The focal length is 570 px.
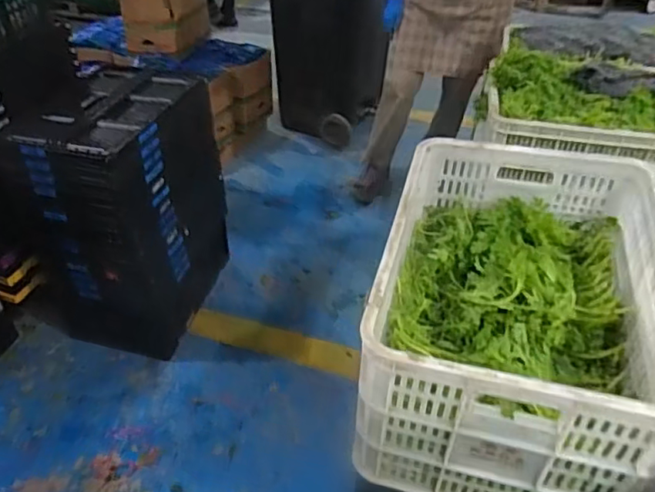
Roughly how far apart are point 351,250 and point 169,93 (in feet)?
3.23

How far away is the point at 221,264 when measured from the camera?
2.15 metres

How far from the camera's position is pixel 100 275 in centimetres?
170.4

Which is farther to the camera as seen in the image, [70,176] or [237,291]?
[237,291]

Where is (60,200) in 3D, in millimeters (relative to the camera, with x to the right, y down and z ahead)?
(-739, -124, 1507)

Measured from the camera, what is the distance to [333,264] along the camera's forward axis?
2.34 m

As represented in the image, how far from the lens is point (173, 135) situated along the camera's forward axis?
1665 mm

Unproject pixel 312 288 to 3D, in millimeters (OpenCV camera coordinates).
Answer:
(-66, 170, 2225)

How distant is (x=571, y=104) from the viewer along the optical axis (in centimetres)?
157.8

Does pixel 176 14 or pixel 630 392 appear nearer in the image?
pixel 630 392

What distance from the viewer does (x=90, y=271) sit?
1700 mm

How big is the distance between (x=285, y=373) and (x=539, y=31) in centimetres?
132.9

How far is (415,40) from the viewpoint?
2.29 m

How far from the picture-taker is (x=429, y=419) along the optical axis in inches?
31.19

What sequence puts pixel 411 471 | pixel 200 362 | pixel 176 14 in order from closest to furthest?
1. pixel 411 471
2. pixel 200 362
3. pixel 176 14

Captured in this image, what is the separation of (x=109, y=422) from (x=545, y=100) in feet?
5.06

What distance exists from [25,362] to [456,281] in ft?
4.84

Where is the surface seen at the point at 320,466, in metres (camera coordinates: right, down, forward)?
(-0.023, 0.629, 1.573)

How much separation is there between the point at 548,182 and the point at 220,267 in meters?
1.30

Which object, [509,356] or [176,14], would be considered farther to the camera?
[176,14]

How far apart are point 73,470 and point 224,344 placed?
62.3 cm

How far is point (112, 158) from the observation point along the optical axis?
143.2 centimetres

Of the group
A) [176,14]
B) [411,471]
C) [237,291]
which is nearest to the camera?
[411,471]
